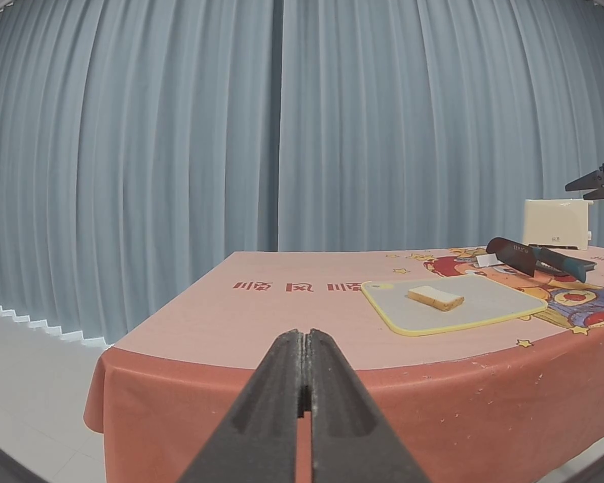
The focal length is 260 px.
**Question:** Estimate the camera's range to the point at 486,108.
A. 256.6 centimetres
B. 116.8 centimetres
**Answer:** B

**Question:** Give me the depth of the point at 288,103.
A. 30.1 centimetres
B. 59.1 centimetres
C. 115.8 centimetres
D. 15.4 centimetres
**Answer:** C

**Question:** How far is the point at 335,36 from where the picture was taken?
A. 239.4 centimetres
B. 112.0 centimetres
**Answer:** B

**Question:** Looking at this photo, what's the depth of the point at 386,96?
A. 77.0 centimetres
B. 50.5 centimetres
C. 117.3 centimetres
D. 33.1 centimetres
**Answer:** C

**Question:** Give an estimate of the distance between the point at 171,145 and the point at 486,108.
A. 176.3 centimetres
B. 84.6 centimetres
C. 122.1 centimetres
D. 58.6 centimetres
**Answer:** A

**Question:** What's the as-the-crow-flies distance from the point at 386,96 to the point at 335,36?
A. 88.3 centimetres
B. 20.6 centimetres
C. 42.6 centimetres
**Answer:** C

**Question:** The point at 291,192 from the point at 288,103, distance?
A. 11.2 centimetres
B. 17.6 centimetres
C. 27.9 centimetres
D. 44.1 centimetres
**Answer:** D

